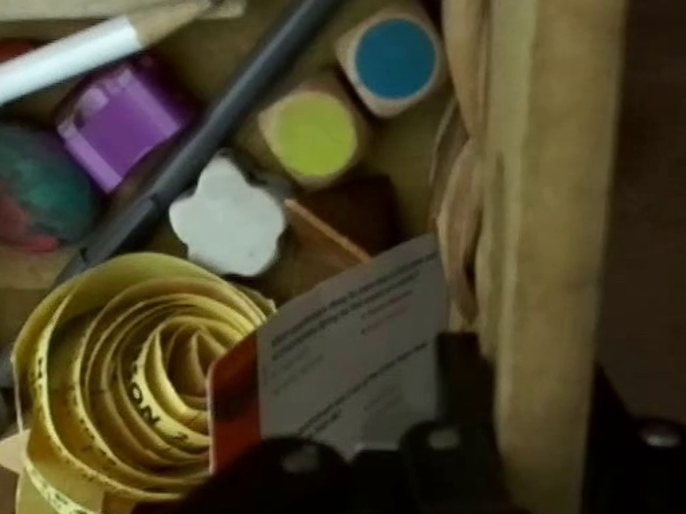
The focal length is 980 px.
If you stood in front of the camera looking at it, would the purple sharpener be on your right?
A. yes B. no
Answer:
A
Which side of the photo is the rolled yellow tape measure on, right or left?
A. left B. right
Answer:
A
